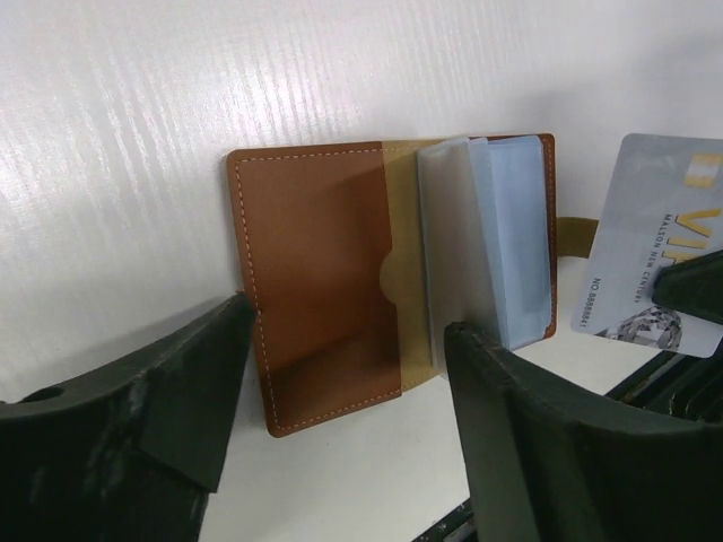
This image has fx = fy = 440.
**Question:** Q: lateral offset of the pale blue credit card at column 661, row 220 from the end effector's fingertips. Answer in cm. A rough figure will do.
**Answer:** Right: 11 centimetres

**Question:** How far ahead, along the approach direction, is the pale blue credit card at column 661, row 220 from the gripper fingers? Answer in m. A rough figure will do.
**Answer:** About 0.04 metres

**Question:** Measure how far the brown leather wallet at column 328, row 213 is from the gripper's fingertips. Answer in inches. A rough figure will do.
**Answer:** About 2 inches

